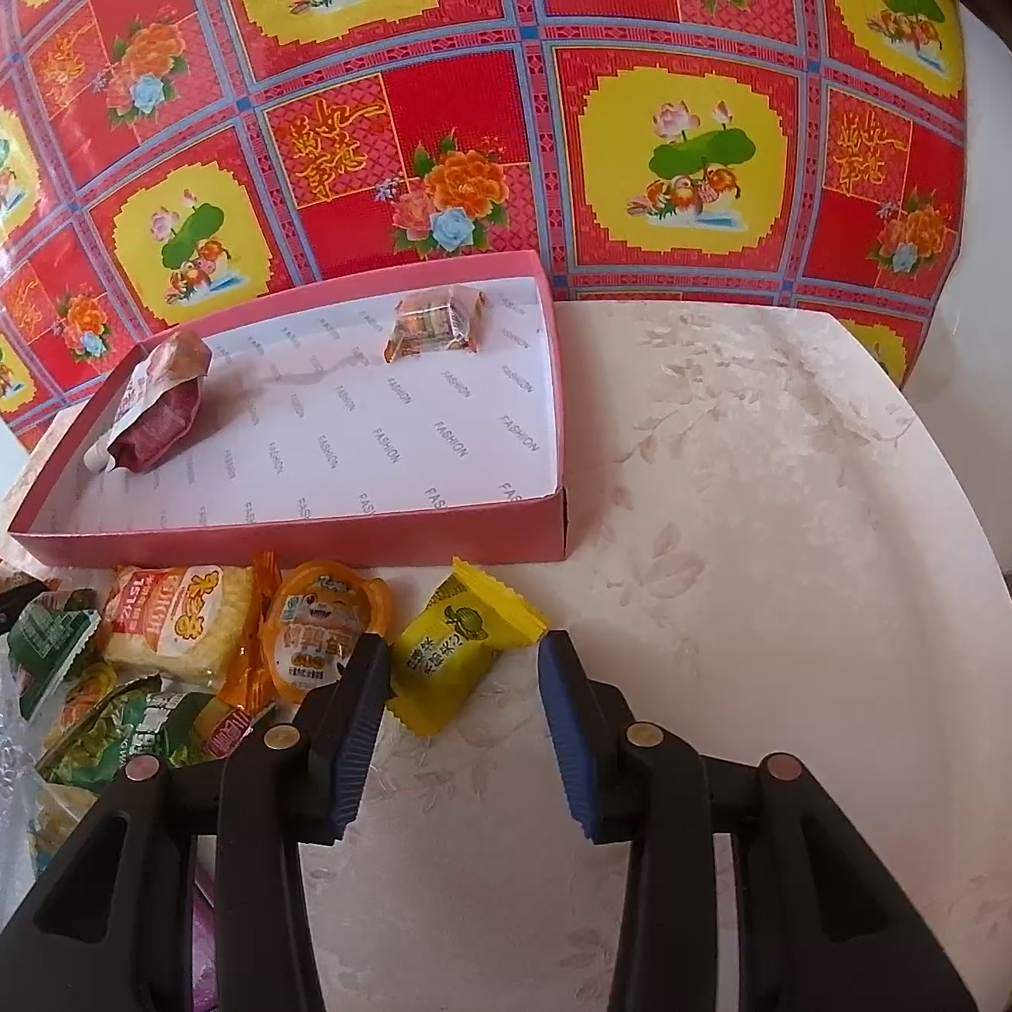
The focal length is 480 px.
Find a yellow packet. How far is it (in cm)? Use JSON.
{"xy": [472, 616], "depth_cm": 12.3}
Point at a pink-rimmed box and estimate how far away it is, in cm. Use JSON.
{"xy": [316, 448], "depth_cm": 19.8}
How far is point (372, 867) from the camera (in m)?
0.099
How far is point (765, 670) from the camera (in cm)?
11.0
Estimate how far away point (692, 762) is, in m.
0.065
